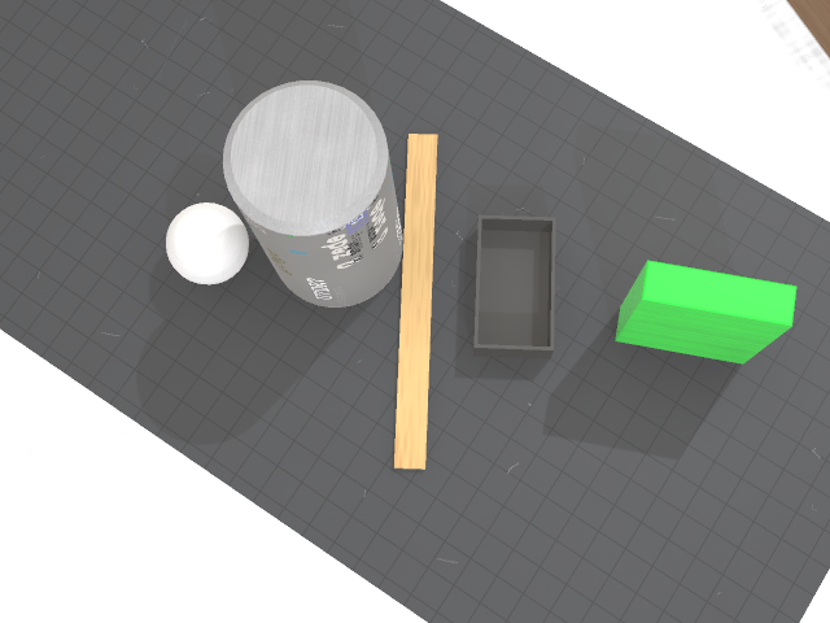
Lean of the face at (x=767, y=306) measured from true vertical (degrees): 90
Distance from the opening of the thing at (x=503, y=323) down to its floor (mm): 18
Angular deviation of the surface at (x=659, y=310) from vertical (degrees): 0
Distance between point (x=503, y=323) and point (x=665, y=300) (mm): 102
